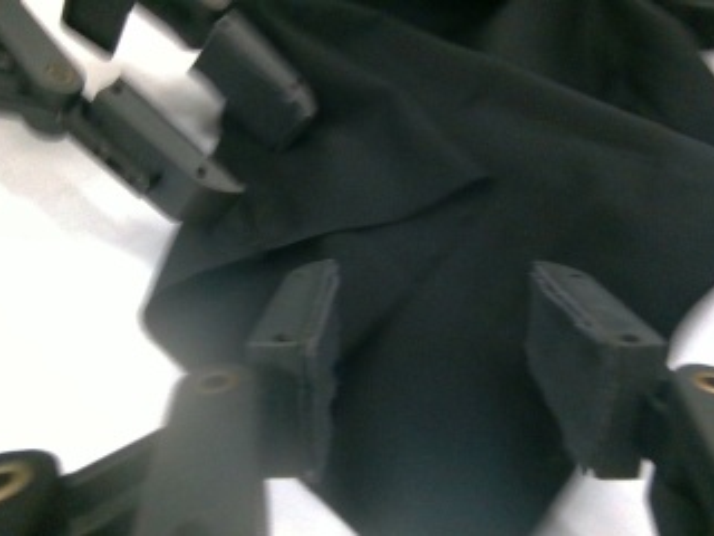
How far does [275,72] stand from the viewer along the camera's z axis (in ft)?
0.524

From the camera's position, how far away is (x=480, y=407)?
4.03 inches

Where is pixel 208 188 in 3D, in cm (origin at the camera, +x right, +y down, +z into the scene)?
(-4.2, -2.3, 14.1)

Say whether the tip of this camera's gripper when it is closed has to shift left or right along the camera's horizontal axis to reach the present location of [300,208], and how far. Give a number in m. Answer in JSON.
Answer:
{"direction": "left", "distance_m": 0.034}

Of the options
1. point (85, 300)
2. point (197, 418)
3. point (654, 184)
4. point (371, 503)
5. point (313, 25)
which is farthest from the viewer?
point (313, 25)

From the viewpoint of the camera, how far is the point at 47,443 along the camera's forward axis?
13.2cm

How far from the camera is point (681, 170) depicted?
13.1 cm

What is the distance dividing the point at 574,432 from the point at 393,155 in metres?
0.102

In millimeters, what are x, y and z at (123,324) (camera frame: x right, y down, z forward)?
(-68, 17, 146)

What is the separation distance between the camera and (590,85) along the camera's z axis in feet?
0.526

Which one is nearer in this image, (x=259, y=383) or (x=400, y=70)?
(x=259, y=383)

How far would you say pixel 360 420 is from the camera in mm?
108

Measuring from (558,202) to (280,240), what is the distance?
0.080m

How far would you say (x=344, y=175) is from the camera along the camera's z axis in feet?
0.505

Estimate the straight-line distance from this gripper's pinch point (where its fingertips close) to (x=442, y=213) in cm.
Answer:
3.4

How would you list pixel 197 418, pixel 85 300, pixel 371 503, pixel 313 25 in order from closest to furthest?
pixel 197 418, pixel 371 503, pixel 85 300, pixel 313 25

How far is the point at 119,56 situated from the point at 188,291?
0.459ft

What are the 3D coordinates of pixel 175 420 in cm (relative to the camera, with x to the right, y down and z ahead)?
(-2.3, 1.9, 6.3)

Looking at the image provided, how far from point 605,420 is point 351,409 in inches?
2.30

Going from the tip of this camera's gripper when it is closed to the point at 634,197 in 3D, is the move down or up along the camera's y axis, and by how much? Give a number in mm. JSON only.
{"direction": "up", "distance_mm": 25}

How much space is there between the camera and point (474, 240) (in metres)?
0.129

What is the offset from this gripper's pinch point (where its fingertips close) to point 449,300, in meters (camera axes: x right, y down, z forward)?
(0.007, 0.002, 0.008)

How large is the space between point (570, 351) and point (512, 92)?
0.113 metres

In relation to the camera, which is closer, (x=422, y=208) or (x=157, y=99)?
(x=422, y=208)

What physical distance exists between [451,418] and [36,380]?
11.6 centimetres

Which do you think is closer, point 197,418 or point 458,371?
point 197,418

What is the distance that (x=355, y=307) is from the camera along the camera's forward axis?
0.413 ft
